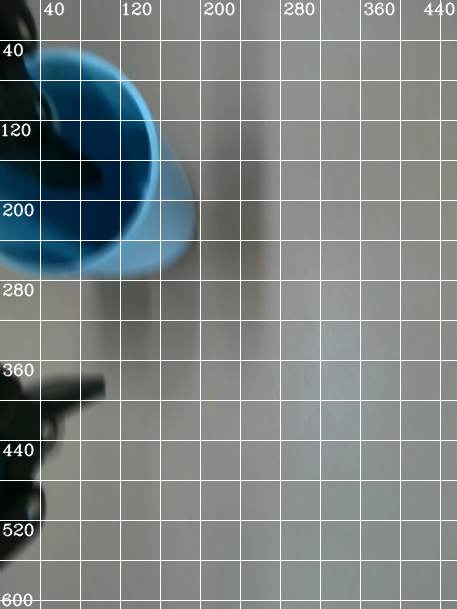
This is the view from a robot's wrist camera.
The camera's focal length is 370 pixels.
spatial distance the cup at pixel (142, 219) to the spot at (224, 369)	4.6 in
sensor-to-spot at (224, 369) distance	8.6 in
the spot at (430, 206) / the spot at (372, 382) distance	4.0 in
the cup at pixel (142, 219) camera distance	5.0 in
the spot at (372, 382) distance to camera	8.1 in
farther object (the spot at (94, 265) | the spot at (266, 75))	The spot at (266, 75)
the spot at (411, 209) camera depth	7.9 in
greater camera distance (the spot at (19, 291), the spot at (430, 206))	The spot at (19, 291)
